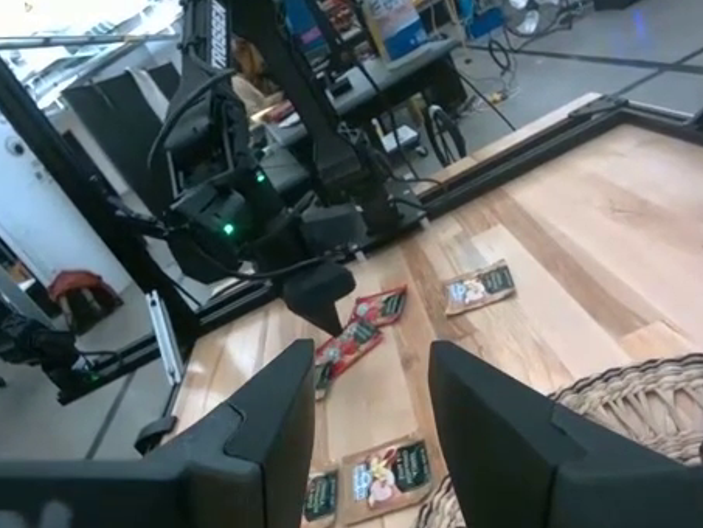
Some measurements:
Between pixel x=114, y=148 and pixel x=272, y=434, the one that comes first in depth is pixel x=272, y=434.
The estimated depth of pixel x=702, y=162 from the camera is 56.0 cm.
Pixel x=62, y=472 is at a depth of 3.4 cm.
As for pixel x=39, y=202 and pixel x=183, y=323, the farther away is pixel x=39, y=202.
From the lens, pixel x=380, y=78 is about 112.5 cm away.
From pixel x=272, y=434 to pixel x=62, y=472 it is 3.3 cm.
